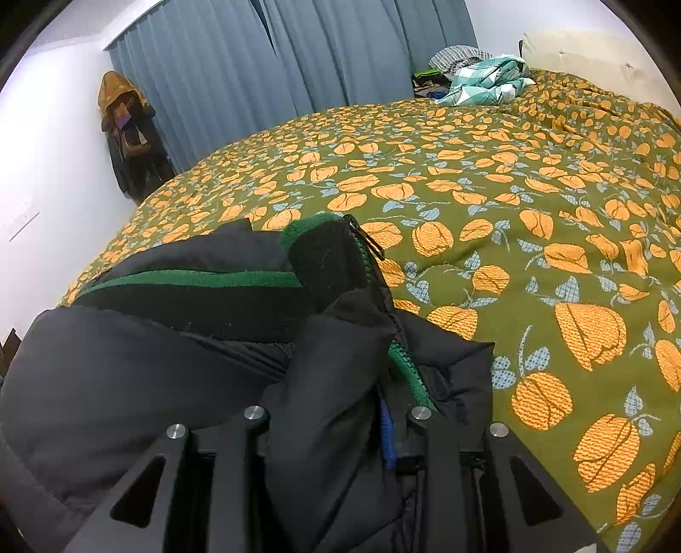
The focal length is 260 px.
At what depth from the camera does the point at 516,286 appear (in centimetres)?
13.7

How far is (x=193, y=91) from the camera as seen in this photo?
5.067 ft

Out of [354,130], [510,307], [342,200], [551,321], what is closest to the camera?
[551,321]

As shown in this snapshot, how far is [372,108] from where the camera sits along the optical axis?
3.426ft

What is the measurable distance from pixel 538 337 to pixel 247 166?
0.707 metres

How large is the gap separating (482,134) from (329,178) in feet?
1.231

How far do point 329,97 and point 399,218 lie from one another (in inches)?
83.85

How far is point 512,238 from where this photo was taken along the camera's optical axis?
16.9 centimetres

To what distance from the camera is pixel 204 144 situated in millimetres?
1932

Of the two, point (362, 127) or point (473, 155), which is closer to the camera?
point (473, 155)

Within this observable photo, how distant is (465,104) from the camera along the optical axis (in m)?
0.789

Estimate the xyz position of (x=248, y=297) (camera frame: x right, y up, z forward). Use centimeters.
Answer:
(-4.6, -0.2, 13.5)

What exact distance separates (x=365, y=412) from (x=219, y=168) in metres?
0.898

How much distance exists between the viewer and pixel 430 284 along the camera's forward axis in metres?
0.170

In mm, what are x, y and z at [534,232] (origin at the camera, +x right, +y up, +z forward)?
(165, 50, 165)

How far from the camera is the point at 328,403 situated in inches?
3.03

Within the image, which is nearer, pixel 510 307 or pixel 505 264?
pixel 510 307
